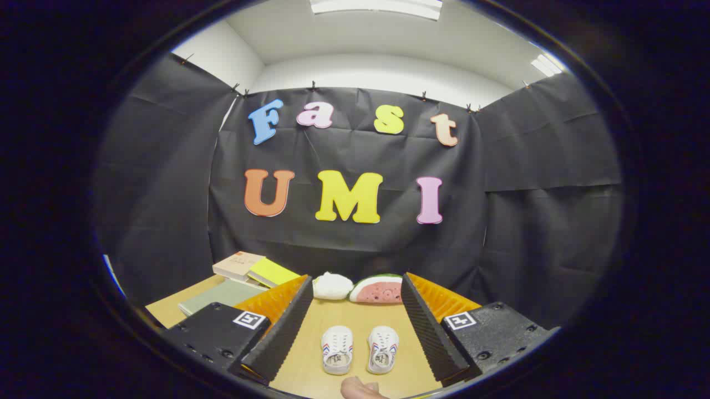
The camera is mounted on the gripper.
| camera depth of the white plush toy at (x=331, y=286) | 622 millimeters |
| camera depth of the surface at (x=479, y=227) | 882 millimeters |
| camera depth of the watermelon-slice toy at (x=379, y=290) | 613 millimeters |
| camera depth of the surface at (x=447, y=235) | 897 millimeters |
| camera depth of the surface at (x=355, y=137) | 919 millimeters |
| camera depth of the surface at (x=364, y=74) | 943 millimeters |
